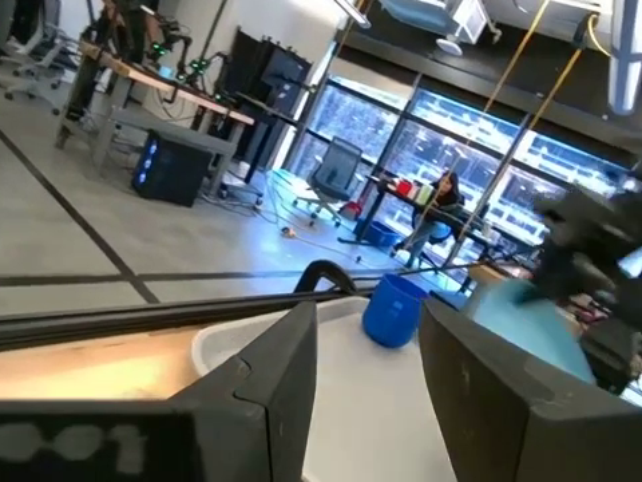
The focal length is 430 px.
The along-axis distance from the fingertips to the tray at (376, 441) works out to 244 mm.
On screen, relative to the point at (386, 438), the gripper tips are higher.
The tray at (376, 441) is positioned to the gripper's right.
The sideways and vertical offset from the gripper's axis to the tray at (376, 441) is 32 mm to the right and 277 mm down.
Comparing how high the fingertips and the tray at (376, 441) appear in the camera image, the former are higher.
